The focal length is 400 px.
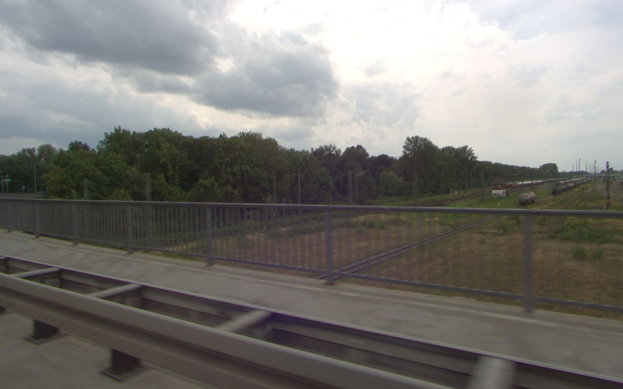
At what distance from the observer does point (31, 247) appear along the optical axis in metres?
9.14

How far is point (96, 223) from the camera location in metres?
8.85

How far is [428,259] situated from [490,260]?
728 cm

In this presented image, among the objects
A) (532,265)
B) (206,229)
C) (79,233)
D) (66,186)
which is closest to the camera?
(206,229)

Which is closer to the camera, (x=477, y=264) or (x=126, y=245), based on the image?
(x=126, y=245)

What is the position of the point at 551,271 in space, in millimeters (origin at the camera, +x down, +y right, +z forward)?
(7679, 24872, 40156)

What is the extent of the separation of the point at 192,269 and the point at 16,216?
114ft

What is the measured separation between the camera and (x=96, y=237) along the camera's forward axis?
8860 millimetres

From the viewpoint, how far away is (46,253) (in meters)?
8.33

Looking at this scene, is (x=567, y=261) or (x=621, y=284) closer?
(x=621, y=284)

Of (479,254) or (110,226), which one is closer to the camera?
(110,226)

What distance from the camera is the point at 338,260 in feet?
161

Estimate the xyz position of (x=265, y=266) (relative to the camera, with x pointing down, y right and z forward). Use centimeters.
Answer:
(804, -526, 4639)

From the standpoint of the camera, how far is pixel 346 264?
47222mm

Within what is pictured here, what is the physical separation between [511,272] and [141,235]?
41.3m

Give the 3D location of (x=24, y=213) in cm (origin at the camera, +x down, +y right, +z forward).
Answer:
(50, -810, 1158)

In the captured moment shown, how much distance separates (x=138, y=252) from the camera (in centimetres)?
801

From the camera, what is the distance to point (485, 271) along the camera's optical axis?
1619 inches

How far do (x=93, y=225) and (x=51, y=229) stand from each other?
7.65ft

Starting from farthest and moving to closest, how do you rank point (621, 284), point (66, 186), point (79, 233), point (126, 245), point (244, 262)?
point (66, 186) → point (244, 262) → point (621, 284) → point (79, 233) → point (126, 245)

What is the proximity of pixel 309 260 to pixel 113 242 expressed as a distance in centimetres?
4122

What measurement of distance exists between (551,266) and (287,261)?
98.5 ft

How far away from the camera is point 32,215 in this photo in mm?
11163
